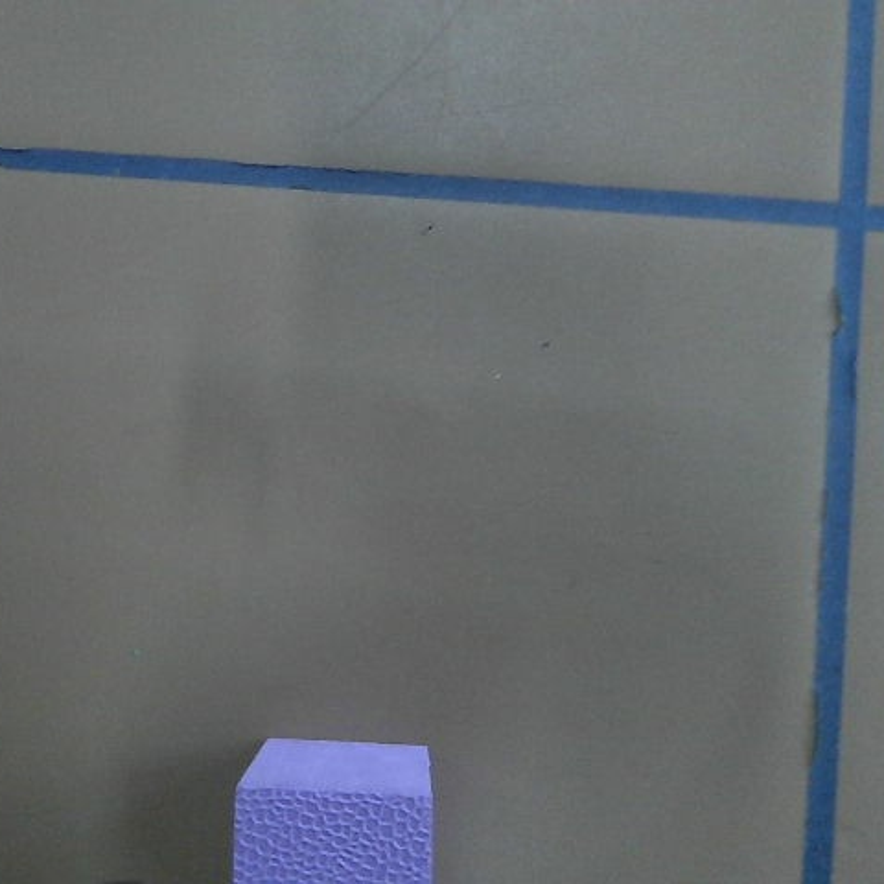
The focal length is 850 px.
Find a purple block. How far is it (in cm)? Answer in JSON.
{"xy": [328, 811], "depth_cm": 26.0}
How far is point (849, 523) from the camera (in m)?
0.314
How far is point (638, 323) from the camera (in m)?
0.327
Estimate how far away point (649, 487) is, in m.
0.321
